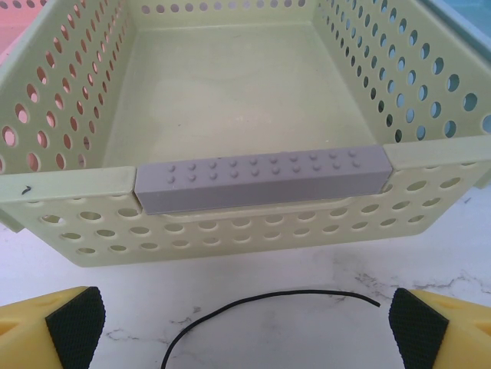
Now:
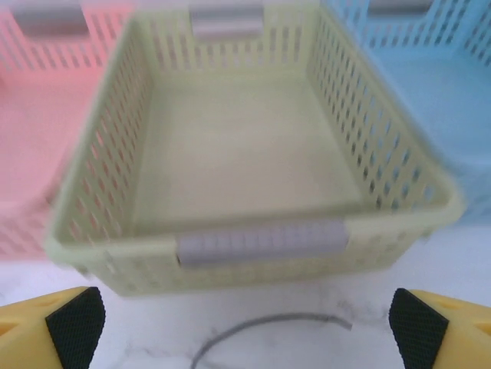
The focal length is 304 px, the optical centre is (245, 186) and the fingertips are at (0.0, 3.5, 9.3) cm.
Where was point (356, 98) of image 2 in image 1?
[379, 29]
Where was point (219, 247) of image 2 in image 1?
[198, 181]
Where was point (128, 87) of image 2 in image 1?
[98, 15]
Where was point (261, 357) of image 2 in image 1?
[258, 343]
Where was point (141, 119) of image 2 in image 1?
[116, 59]
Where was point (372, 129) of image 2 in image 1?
[400, 62]
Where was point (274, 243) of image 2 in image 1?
[280, 176]
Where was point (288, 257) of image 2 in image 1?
[299, 204]
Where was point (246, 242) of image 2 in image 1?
[239, 176]
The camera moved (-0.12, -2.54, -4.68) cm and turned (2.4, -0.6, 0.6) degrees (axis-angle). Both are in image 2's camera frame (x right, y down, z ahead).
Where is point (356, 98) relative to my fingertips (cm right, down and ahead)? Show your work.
Match in image 1: (379, 29)
Lens distortion: small
With the camera's turn undone = (379, 29) rotated by (-2.4, 0.6, -0.6) degrees = (378, 43)
Disparity in y = 43 - 98 = -55 px
Pixels from centre = 43 - 186 = -143 px
Depth = (focal length × move down - pixels from centre × move ahead) / disparity = (304 × (-2.54) - (-143) × (-4.68)) / (-55) = (-772.16 - 669.24) / (-55) = -1441.4 / (-55) = 26.2 cm
Right of the camera = (x - centre x) × depth / focal length = (356 - 245) × 26.2 / 304 = 9.6 cm
Down from the camera = (y - centre y) × depth / focal length = (98 - 186) × 26.2 / 304 = -7.6 cm
From the fingertips = (right, down, depth) - fingertips = (9.6, -7.6, 26.2) - (0.0, 3.5, 9.3) = (9.6, -11.1, 16.9) cm
Would closing now pinch that exact spot? no
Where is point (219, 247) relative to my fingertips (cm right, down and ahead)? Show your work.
Match in image 1: (198, 181)
Lens distortion: small
With the camera's turn undone = (198, 181) rotated by (-2.4, 0.6, -0.6) degrees = (201, 194)
Disparity in y = 194 - 247 = -53 px
Pixels from centre = 194 - 186 = 8 px
Depth = (focal length × move down - pixels from centre × move ahead) / disparity = (304 × (-2.54) - 8 × (-4.68)) / (-53) = (-772.16 - (-37.44)) / (-53) = -734.72 / (-53) = 13.9 cm
Right of the camera = (x - centre x) × depth / focal length = (219 - 245) × 13.9 / 304 = -1.2 cm
Down from the camera = (y - centre y) × depth / focal length = (247 - 186) × 13.9 / 304 = 2.8 cm
From the fingertips = (right, down, depth) - fingertips = (-1.2, 2.8, 13.9) - (0.0, 3.5, 9.3) = (-1.2, -0.7, 4.6) cm
Would closing now pinch that exact spot? no
